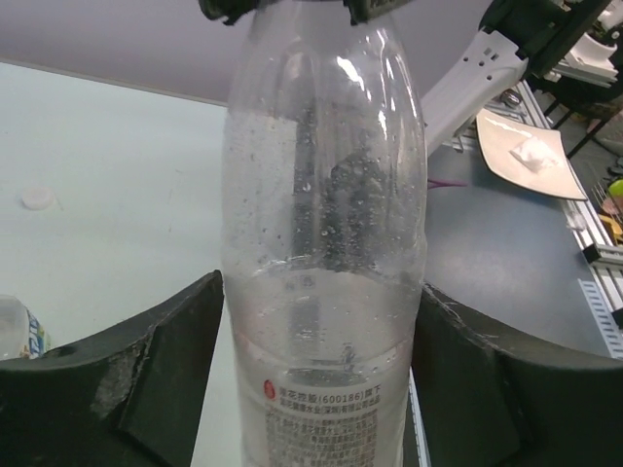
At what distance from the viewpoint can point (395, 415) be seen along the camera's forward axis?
0.122 meters

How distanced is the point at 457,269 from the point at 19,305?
542 mm

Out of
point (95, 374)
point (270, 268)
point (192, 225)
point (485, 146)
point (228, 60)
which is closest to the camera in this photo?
point (95, 374)

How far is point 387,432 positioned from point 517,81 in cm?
42.5

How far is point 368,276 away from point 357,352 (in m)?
0.022

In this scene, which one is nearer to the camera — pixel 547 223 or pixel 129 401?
pixel 129 401

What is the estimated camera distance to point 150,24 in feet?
2.015

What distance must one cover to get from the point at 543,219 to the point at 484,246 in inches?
7.07

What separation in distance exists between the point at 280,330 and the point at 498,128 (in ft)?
2.869

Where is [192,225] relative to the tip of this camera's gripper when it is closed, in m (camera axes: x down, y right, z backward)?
(-0.033, -0.165, -0.368)

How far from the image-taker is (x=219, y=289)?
5.70 inches

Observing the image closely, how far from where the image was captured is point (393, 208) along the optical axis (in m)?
0.093

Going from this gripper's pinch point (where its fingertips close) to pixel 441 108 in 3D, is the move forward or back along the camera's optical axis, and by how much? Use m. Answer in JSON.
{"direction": "forward", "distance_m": 0.278}

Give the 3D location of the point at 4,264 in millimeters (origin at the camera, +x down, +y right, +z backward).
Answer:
(31, -352, -427)

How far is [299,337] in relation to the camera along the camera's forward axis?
9.6cm

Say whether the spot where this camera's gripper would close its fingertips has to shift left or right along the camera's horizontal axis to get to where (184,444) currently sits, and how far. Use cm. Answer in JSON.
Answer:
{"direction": "left", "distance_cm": 3.5}

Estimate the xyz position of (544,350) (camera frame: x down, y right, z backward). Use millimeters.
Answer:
(23, 46, -75)

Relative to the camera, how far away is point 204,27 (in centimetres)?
62.0

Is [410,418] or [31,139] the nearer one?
[410,418]

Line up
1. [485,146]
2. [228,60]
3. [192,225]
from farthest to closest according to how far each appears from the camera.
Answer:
[485,146] → [228,60] → [192,225]

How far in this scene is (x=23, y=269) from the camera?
0.429 meters

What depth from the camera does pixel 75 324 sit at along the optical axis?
41.1 cm

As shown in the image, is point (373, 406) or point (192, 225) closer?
point (373, 406)

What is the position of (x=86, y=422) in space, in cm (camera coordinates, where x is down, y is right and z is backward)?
(3.1, -3.8, -6.3)

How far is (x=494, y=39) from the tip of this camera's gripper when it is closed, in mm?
397

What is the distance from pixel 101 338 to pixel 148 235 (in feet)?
1.440

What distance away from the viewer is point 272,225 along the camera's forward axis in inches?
3.58
